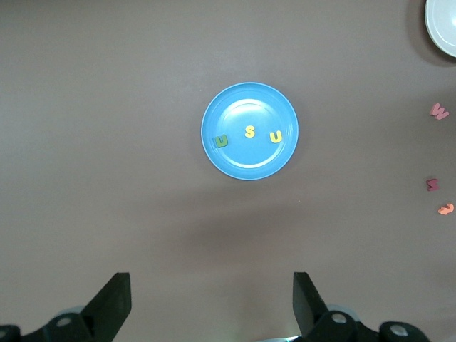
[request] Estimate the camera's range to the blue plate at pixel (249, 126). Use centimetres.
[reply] Around 57.7 centimetres.
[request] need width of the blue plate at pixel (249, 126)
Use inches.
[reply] Around 7.8 inches.
